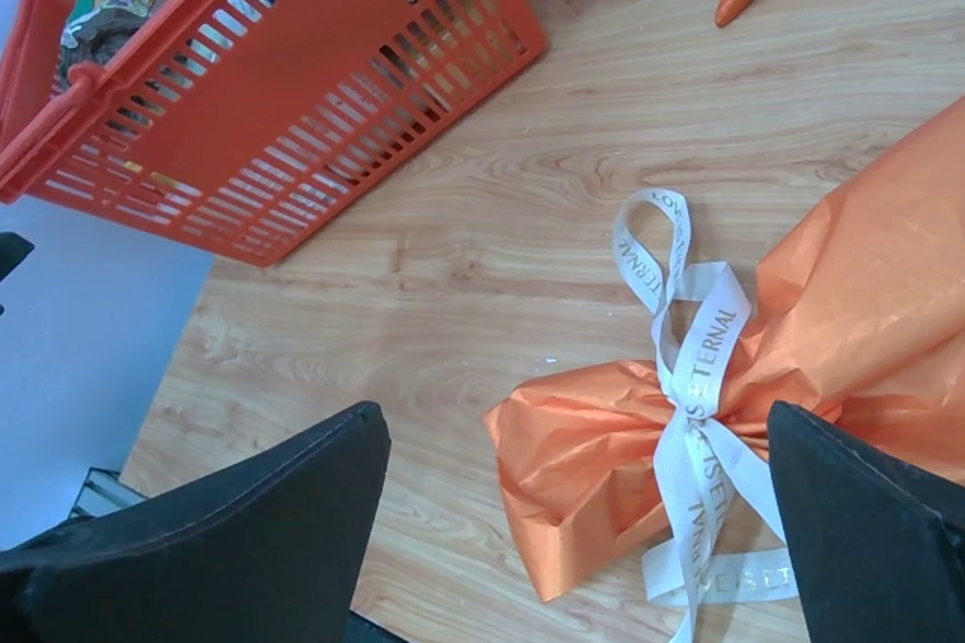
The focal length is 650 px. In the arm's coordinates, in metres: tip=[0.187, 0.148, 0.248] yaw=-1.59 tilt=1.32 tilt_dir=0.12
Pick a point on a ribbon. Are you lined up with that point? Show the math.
Ribbon: pixel (709, 469)
Going straight down, the gripper lands at: (792, 527)
Error right in the picture ≈ -0.025 m
Error up in the picture ≈ 0.026 m
Picture right, in the arm's axes = (cos(yaw), sin(yaw)) = (cos(-1.59), sin(-1.59)) = (-0.019, -1.000)
Picture up, in the arm's axes = (-sin(yaw), cos(yaw)) = (1.000, -0.019)
Move = error right × picture right + error up × picture up = -0.025 × (-0.019, -1.000) + 0.026 × (1.000, -0.019) = (0.026, 0.025) m
New position = tip + move = (0.187, 0.148) + (0.026, 0.025) = (0.213, 0.173) m
Distance to move = √(0.026² + 0.025²) = 0.036 m
Lined up (within 0.02 m)? 0.036 ≥ 0.02, so no
